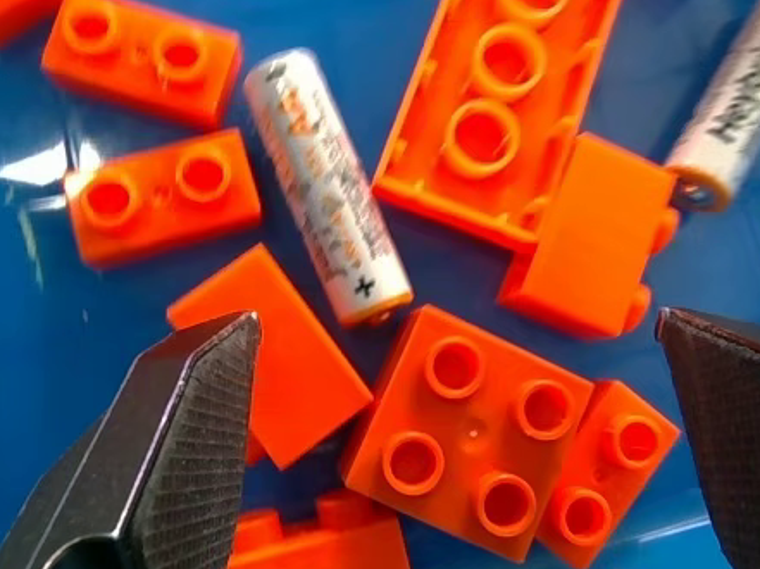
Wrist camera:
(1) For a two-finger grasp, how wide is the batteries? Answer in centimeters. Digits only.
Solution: 1.5
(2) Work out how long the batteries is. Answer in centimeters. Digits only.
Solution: 5.1
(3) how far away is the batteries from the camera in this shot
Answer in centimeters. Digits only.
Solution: 12.2
